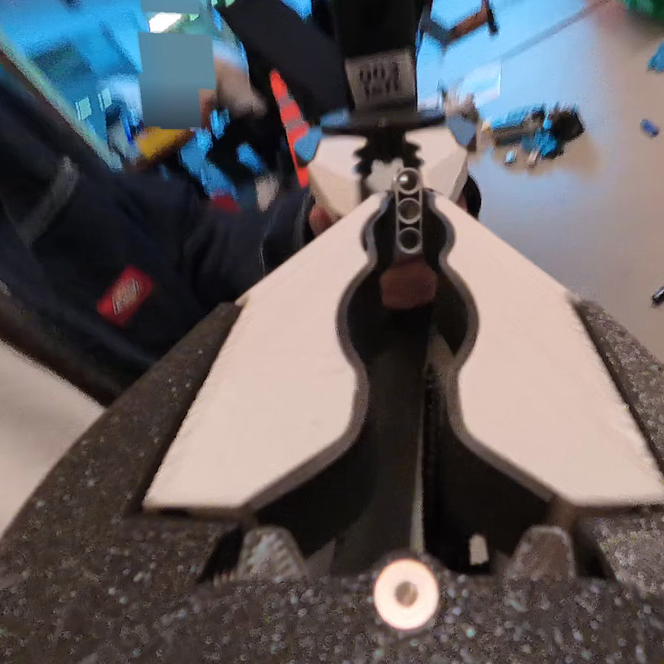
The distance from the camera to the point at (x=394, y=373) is 317 mm.
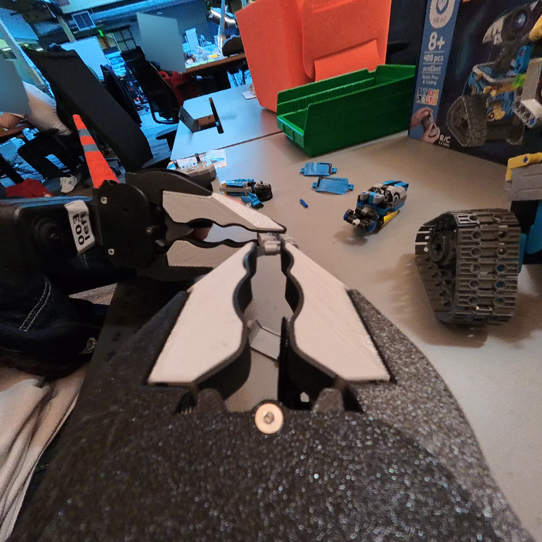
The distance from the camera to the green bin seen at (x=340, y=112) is 463 mm.
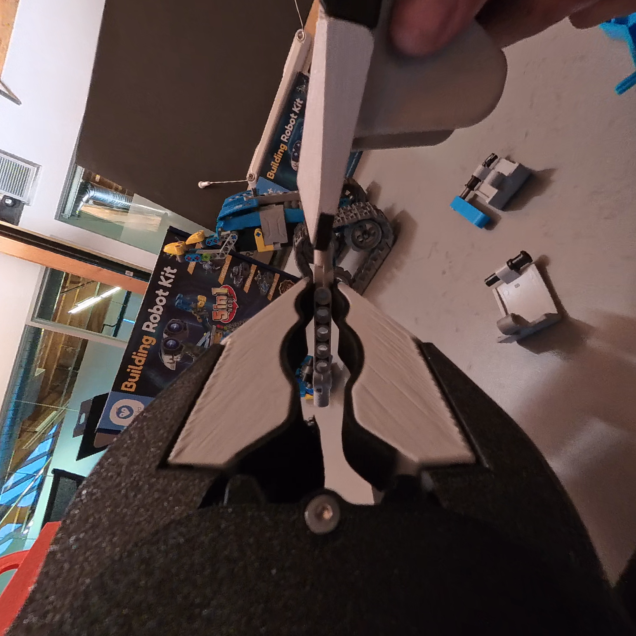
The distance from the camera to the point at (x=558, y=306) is 136 mm.
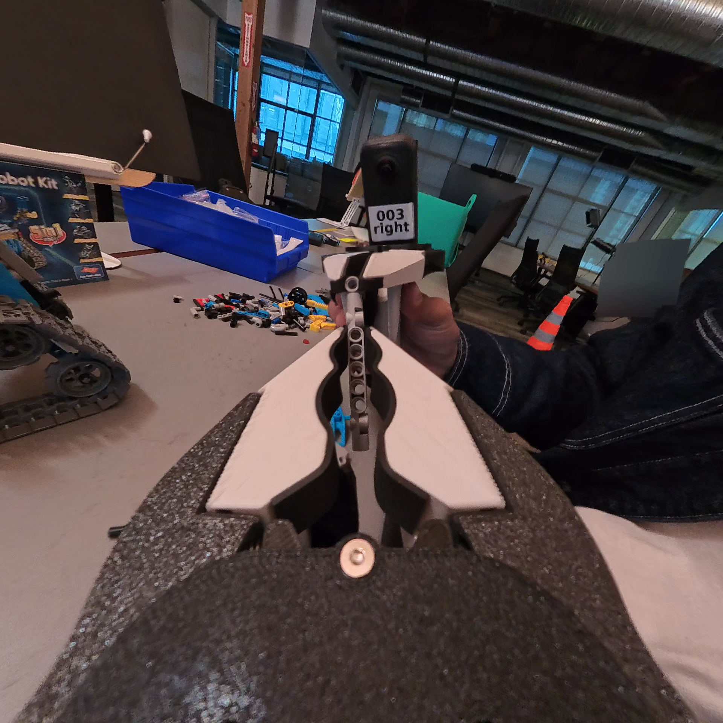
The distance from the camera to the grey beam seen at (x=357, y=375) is 129 mm.
